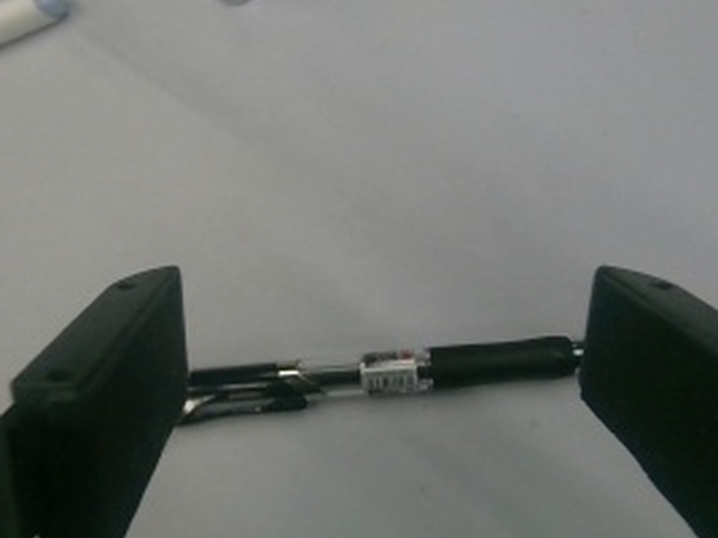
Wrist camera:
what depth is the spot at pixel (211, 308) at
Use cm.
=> 17.6 centimetres
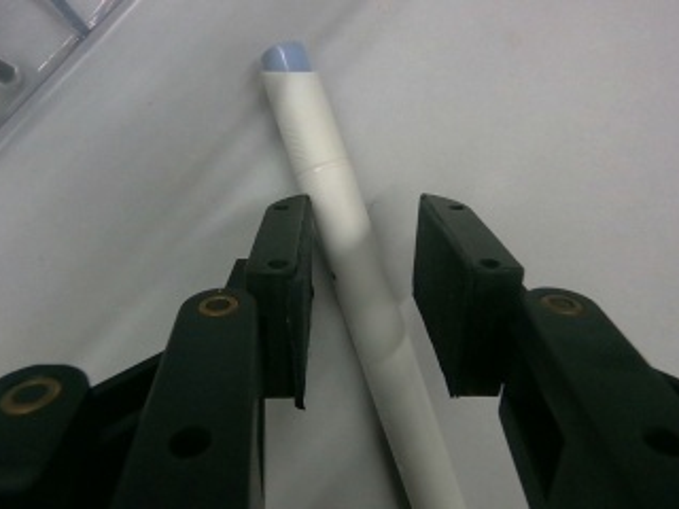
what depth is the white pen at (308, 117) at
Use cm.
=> 10.0 centimetres
